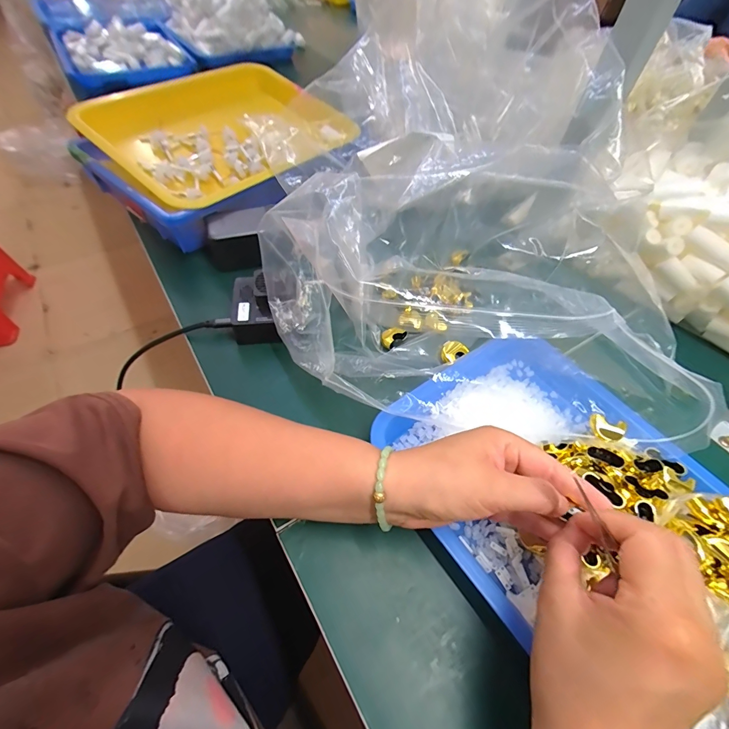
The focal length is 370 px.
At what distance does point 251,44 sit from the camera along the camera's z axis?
84.9 cm

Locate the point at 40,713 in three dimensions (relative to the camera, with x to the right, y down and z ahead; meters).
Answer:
(-0.148, 0.160, 0.167)

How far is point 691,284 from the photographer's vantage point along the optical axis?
0.408m

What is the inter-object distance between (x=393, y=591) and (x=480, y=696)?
81 mm

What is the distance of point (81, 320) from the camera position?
62.75 inches

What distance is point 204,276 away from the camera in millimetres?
473

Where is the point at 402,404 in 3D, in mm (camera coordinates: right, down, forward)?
(34, 36, 330)

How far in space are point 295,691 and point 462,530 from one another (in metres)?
0.391

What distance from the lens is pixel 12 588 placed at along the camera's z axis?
175 mm

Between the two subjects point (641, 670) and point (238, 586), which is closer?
point (641, 670)

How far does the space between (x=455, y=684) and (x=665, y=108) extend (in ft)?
2.279

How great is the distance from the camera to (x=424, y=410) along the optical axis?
1.091 ft

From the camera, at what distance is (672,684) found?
0.511 feet

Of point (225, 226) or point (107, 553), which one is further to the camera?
point (225, 226)

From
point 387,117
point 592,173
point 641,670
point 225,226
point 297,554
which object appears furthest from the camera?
point 387,117

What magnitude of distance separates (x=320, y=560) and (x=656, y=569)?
0.692 ft

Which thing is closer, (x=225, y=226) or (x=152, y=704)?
(x=152, y=704)

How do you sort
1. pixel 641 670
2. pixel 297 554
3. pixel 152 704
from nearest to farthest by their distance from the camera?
pixel 641 670, pixel 152 704, pixel 297 554

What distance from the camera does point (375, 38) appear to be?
0.458 m

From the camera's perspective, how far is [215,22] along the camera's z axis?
0.804 m

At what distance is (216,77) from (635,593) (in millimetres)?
785

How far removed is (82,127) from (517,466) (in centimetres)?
63.0

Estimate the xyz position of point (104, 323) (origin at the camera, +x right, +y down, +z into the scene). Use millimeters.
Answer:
(-1153, -182, 1620)
